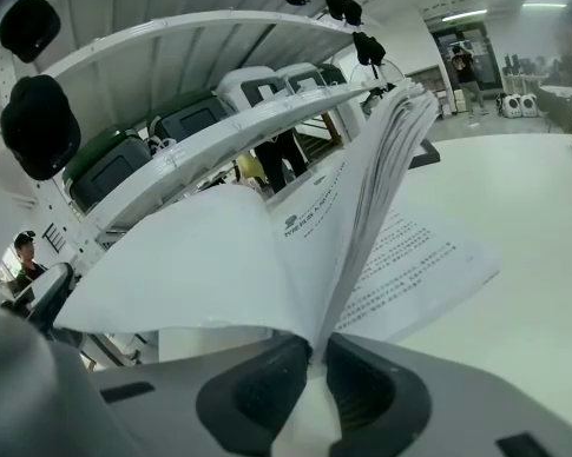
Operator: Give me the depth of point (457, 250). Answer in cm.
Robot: ~9.0 centimeters
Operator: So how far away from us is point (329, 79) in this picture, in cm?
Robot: ~89.3 centimeters
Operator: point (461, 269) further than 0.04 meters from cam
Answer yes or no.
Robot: yes
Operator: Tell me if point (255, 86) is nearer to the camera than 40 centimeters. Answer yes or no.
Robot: no
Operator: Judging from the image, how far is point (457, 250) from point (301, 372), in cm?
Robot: ~13.4 centimeters
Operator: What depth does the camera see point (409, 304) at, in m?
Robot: ~0.087 meters
